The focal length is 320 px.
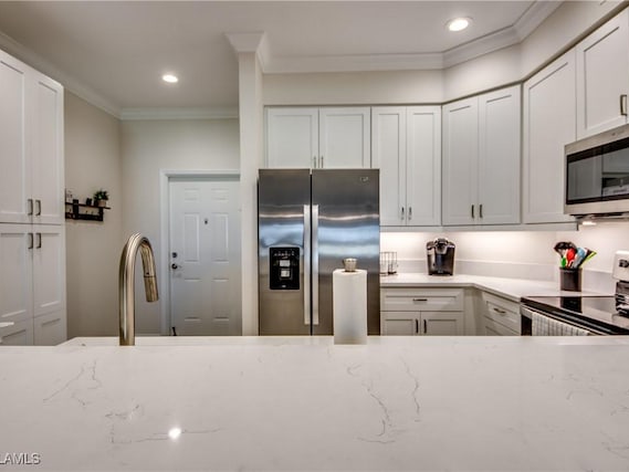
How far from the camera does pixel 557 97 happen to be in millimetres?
2103

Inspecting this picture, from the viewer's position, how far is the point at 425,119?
9.44 ft

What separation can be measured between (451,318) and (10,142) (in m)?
3.19

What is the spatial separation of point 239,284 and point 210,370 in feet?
11.4

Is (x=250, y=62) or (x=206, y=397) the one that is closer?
(x=206, y=397)

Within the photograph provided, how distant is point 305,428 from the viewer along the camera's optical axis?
371 millimetres

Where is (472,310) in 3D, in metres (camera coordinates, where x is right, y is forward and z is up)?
(1.26, 2.55, -0.59)

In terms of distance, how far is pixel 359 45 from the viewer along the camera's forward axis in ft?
8.54

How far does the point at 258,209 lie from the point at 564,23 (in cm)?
236

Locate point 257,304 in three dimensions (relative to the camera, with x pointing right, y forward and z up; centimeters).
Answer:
(-45, 254, -54)

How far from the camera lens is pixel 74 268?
309cm

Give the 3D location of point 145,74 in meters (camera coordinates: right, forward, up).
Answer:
(-1.58, 3.03, 1.51)

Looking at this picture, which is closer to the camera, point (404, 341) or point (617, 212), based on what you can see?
point (404, 341)

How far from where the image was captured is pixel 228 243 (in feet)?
12.9

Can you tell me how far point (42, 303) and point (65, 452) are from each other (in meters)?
2.35

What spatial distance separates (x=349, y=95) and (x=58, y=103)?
2.22 m

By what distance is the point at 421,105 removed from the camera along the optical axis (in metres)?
2.87

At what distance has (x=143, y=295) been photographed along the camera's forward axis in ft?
12.7

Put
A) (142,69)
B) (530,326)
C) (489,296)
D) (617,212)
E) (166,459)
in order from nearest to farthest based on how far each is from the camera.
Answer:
(166,459) < (617,212) < (530,326) < (489,296) < (142,69)

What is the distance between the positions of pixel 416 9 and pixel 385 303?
211 cm

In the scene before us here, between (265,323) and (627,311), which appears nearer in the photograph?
(627,311)

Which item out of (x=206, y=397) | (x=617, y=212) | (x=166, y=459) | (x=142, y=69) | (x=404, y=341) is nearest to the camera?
(x=166, y=459)

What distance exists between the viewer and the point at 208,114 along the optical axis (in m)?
3.85
